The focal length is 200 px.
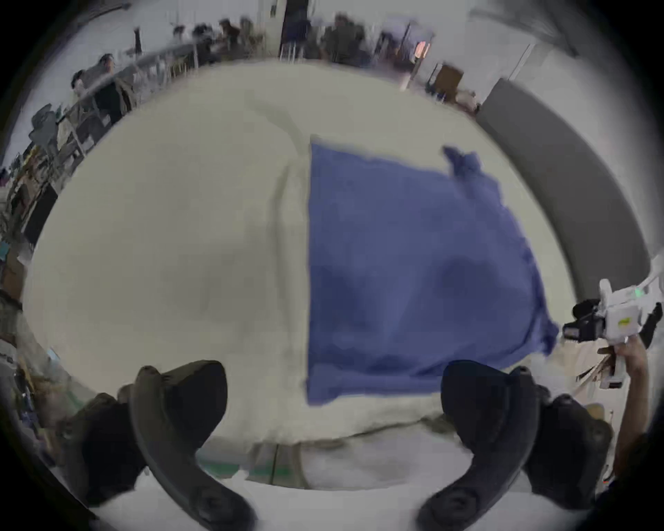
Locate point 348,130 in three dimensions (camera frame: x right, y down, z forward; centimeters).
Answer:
(4.4, -36.6, 45.2)

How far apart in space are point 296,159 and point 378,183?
16.7 cm

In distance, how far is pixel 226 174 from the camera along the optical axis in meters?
0.293

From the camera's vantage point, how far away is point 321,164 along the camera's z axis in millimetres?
348

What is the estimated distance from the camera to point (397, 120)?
60.7 centimetres

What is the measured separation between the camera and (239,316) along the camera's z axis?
204 millimetres

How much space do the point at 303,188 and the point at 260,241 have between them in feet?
0.402

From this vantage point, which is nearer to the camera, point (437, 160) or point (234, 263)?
point (234, 263)

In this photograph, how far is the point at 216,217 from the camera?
250mm

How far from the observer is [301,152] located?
356 mm

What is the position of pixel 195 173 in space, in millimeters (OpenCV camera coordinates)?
(-254, -173, 283)

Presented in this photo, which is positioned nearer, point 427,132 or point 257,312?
point 257,312

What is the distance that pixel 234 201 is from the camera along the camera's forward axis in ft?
0.884

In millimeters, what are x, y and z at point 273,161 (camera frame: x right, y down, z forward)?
(-111, -196, 327)

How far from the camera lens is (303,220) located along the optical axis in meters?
0.277

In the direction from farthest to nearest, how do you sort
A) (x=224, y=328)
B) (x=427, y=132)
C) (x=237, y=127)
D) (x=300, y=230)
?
(x=427, y=132) → (x=237, y=127) → (x=300, y=230) → (x=224, y=328)

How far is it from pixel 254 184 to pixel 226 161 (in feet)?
0.330

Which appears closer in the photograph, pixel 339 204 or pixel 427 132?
pixel 339 204

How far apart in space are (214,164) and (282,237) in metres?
0.225

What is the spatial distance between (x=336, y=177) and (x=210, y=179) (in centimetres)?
22.7

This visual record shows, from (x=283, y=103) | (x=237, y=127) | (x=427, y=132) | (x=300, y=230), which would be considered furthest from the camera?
(x=427, y=132)

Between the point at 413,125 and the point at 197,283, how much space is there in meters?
0.890

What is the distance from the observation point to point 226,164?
30.4cm
